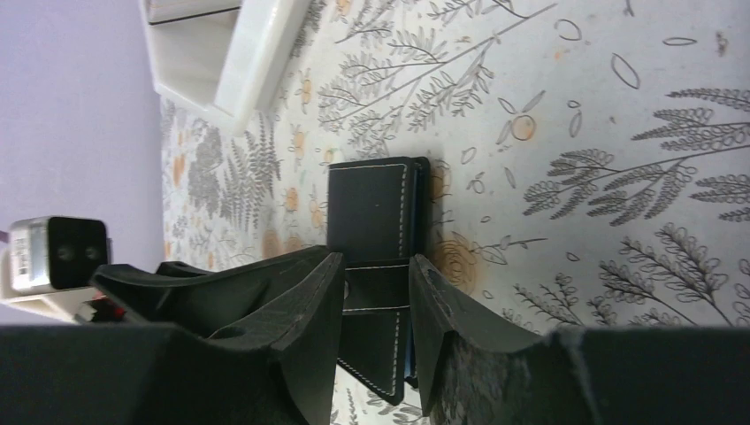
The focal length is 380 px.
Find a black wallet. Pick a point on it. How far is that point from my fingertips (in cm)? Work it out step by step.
Where the fingertips would meet: pixel (376, 264), depth ≈ 14.9 cm
Black wallet: pixel (378, 201), depth ≈ 17.4 cm
Ahead = object depth - fingertip depth = 17.4 - 14.9 = 2.5 cm
Right of the fingertips ≈ 0.1 cm
Down from the fingertips ≈ -2.5 cm
Distance = √(ahead² + right² + down²) = √(2.5² + 0.1² + (-2.5)²) = 3.5 cm
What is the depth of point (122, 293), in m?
0.19
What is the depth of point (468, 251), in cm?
15.8
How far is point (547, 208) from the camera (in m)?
0.13
